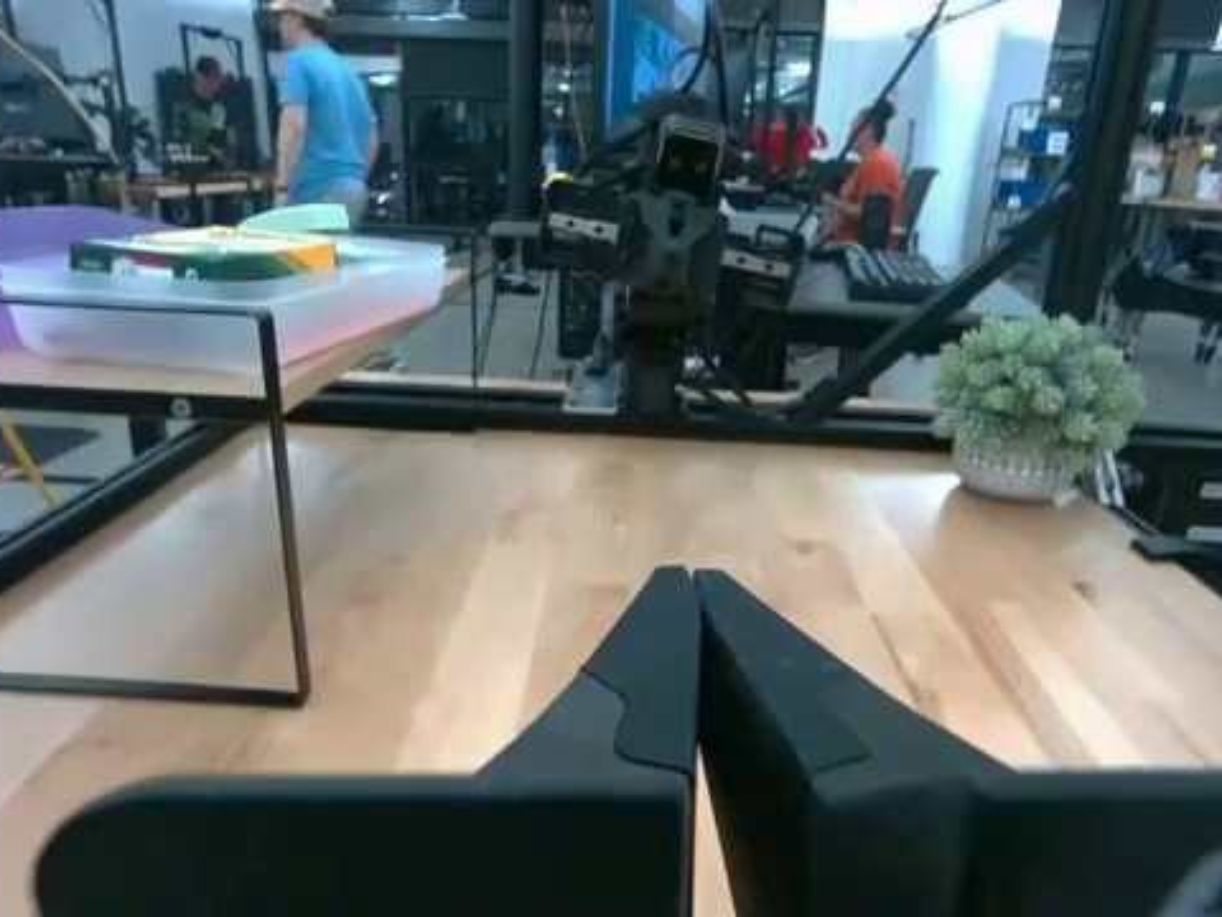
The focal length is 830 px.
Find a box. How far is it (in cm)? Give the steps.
Pixel: (215, 253)
Edge pixels: (72, 253), (334, 253)
Size in pixels = 334 - 72 = 262 px
True size ≈ 11.9 cm
Distance from the camera = focal length * true size / size in pixels = 830 * 11.9 / 262 = 37.7 cm
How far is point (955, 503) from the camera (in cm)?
61.7
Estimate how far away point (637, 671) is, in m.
0.076
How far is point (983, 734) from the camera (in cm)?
36.3
